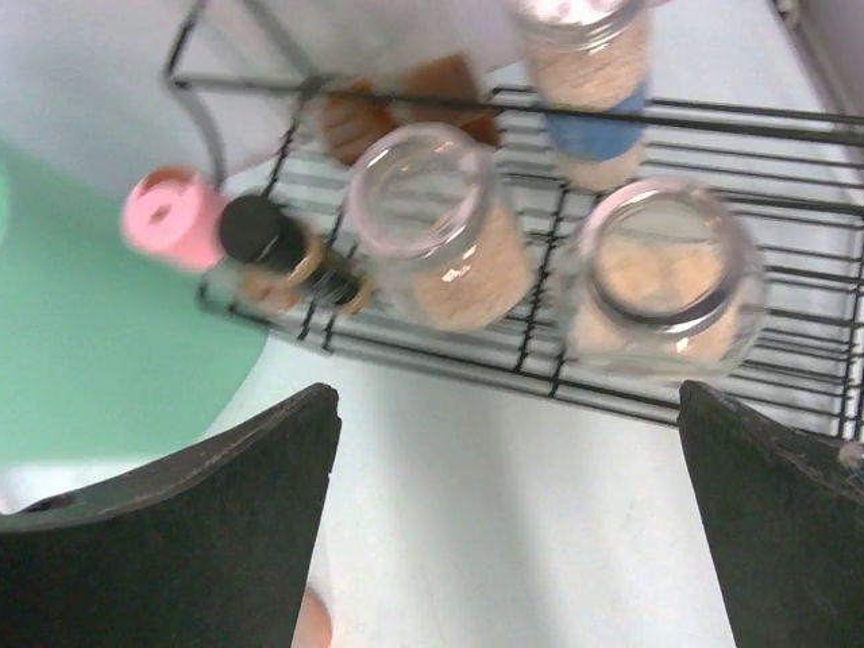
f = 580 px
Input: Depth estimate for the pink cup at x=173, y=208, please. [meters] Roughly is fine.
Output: 0.30 meters
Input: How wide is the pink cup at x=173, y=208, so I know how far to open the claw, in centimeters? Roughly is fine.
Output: 5 centimeters
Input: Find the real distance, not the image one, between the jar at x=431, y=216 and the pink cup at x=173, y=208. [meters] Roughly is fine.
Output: 0.14 meters
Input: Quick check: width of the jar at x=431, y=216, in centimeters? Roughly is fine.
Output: 7 centimeters
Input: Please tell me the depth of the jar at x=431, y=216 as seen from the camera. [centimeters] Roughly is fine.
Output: 27 centimeters
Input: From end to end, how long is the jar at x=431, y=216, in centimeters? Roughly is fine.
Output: 11 centimeters
